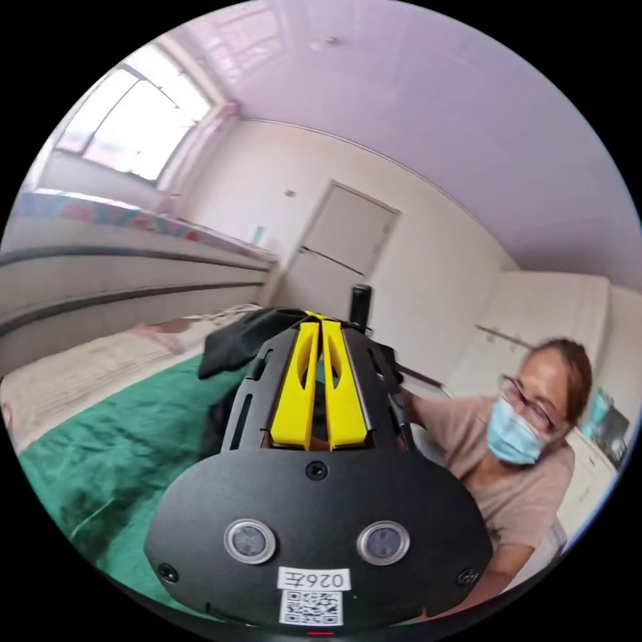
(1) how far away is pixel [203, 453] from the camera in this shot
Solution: 30.0 cm
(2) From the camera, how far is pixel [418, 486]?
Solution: 4.0 cm
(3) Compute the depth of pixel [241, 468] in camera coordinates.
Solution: 4.5 cm
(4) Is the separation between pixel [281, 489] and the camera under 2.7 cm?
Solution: No
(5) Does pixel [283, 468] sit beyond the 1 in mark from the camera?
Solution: Yes
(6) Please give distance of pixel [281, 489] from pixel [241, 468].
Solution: 1.4 cm
